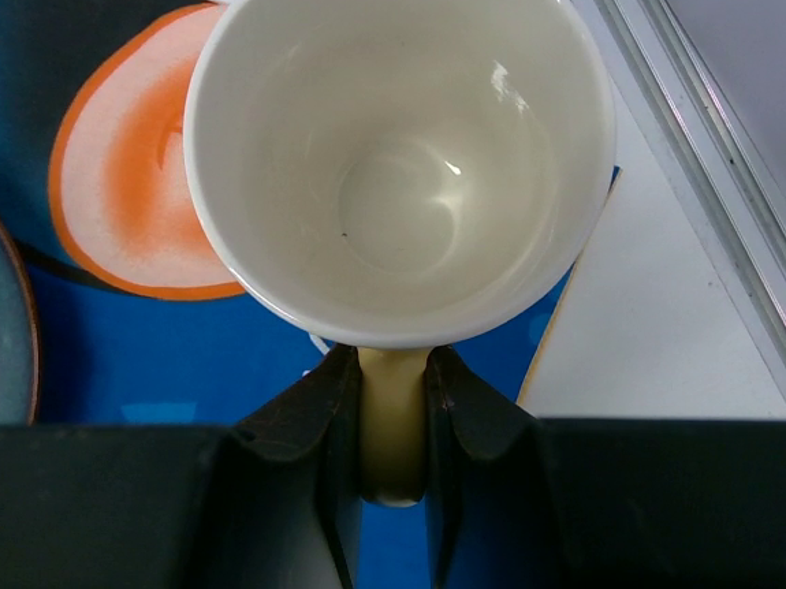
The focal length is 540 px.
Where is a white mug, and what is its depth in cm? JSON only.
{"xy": [399, 110], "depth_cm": 14.3}
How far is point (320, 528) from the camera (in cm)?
6.2
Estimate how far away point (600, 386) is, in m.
0.229
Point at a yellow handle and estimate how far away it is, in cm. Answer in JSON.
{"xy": [393, 451], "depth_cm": 11.0}
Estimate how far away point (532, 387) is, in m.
0.229
